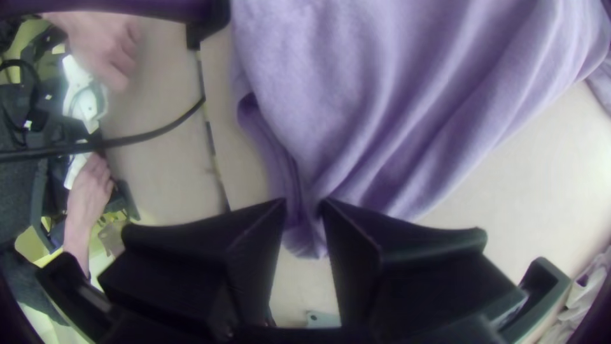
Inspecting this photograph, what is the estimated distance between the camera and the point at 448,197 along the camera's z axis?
110mm

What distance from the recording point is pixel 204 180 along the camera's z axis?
18.8cm

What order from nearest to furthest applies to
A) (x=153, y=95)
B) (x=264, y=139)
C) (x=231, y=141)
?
(x=264, y=139), (x=231, y=141), (x=153, y=95)

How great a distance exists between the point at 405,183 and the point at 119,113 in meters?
0.40

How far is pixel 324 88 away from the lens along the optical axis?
10.7 centimetres

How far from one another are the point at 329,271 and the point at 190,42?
22.7cm

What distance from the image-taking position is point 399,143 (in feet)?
0.34

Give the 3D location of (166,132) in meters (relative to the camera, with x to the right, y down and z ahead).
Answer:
(-0.151, -0.014, 0.201)

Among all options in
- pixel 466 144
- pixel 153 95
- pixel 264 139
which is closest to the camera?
pixel 466 144

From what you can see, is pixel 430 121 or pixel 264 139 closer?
pixel 430 121

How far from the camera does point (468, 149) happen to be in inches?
3.40

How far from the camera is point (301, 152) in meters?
0.11

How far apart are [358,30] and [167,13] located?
12.8 cm

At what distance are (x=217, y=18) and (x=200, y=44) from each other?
3.0 cm

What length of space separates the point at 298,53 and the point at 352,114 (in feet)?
0.14

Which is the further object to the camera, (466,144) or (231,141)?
(231,141)

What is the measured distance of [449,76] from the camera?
0.09 metres

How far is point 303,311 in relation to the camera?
18.1cm

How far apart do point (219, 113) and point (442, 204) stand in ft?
0.57

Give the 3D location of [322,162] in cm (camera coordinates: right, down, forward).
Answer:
(0.8, 0.8, 11.3)

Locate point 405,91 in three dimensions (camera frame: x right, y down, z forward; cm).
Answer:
(4.9, -2.7, 9.9)

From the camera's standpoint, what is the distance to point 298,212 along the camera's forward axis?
123 mm

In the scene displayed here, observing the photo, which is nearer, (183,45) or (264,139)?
(264,139)
